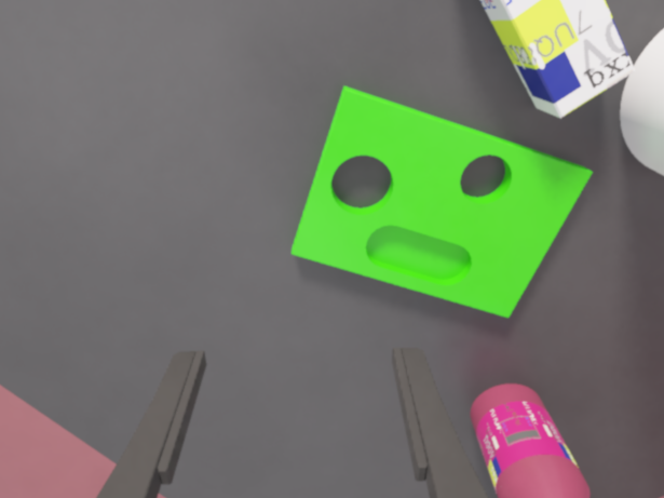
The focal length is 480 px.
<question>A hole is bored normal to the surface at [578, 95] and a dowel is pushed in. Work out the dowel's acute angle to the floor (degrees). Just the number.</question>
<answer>90</answer>
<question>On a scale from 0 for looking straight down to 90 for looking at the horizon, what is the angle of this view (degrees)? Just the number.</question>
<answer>25</answer>
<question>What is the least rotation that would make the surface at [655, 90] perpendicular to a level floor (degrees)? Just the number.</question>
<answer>2</answer>
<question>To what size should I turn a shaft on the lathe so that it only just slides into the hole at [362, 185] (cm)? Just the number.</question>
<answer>3.0</answer>
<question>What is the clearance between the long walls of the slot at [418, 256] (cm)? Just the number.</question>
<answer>2.4</answer>
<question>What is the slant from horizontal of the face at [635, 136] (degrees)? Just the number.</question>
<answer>88</answer>
